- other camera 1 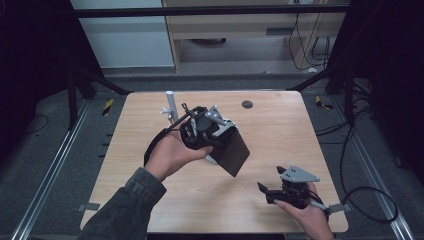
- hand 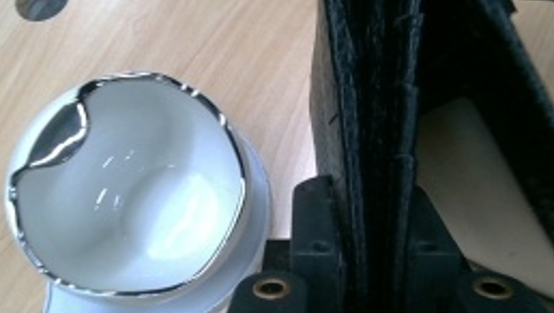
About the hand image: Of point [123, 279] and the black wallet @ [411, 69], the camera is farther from point [123, 279].
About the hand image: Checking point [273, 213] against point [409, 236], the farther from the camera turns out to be point [273, 213].
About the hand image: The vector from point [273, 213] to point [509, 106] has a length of 26 cm.
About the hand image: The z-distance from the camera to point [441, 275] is 8 cm.
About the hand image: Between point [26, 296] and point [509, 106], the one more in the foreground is point [509, 106].
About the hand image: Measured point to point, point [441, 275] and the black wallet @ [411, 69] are 4 cm apart.
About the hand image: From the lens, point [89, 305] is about 32 cm away.
